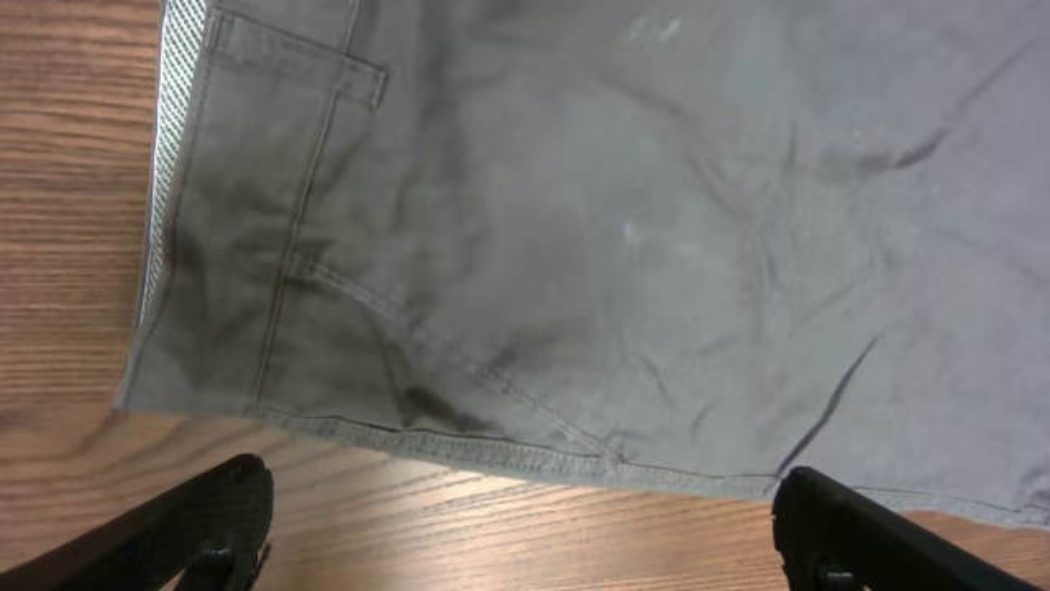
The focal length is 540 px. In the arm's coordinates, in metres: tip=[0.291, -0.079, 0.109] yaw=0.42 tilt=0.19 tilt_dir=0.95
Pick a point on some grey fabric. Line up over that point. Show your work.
Grey fabric: at (617, 243)
Going straight down, the gripper lands at: (475, 274)
Error right in the picture: about 0.056 m
Error up in the picture: about 0.011 m
Picture right, in the arm's axes = (cos(yaw), sin(yaw)) = (cos(0.42), sin(0.42)) = (0.913, 0.408)
Picture up, in the arm's axes = (-sin(yaw), cos(yaw)) = (-0.408, 0.913)
Move = error right * picture right + error up * picture up = 0.056 * (0.913, 0.408) + 0.011 * (-0.408, 0.913) = (0.047, 0.033) m
Target = tip + move = (0.291, -0.079) + (0.047, 0.033) = (0.338, -0.046) m
Length of the move = sqrt(0.047^2 + 0.033^2) = 0.057 m
Lined up before moving (within 0.02 m)? 0.057 >= 0.02, so no
